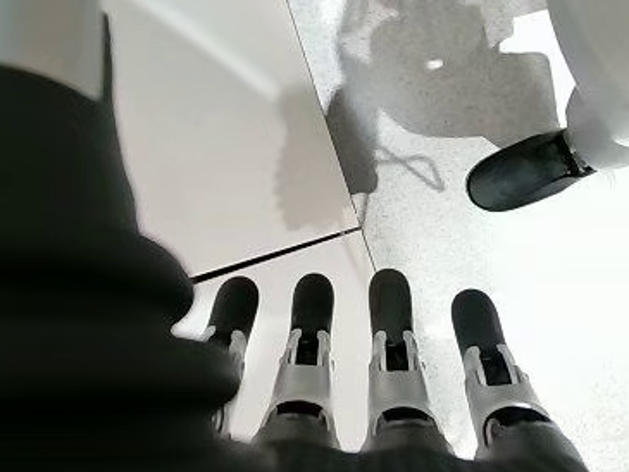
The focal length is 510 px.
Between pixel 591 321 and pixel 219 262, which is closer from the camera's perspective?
pixel 219 262

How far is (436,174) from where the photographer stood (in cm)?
61.8

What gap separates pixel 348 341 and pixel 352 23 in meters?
0.41

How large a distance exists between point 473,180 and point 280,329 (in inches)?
13.91

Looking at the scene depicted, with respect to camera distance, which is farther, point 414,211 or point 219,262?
point 414,211

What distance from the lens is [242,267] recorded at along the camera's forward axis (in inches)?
12.47

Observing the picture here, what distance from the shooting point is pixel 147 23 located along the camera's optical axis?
11.27 inches

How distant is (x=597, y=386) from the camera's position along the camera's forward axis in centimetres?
58.3

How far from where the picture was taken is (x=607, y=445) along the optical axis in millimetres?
584

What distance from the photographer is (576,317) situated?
0.59 metres

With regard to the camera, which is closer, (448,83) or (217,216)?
(217,216)

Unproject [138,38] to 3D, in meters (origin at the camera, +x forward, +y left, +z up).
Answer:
(0.274, 0.096, 0.107)

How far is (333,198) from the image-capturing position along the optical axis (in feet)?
1.77

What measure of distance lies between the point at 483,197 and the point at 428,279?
0.12 metres

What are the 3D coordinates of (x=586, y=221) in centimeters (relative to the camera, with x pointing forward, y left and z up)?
(57.5, -31.0, 1.7)

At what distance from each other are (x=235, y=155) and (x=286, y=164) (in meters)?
0.10

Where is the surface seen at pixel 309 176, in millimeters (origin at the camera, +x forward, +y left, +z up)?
(487, 6, 57)

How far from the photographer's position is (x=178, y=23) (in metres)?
0.32

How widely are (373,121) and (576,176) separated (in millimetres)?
243

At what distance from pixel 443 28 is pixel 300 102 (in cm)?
21.3

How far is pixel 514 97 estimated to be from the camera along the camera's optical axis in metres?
0.58
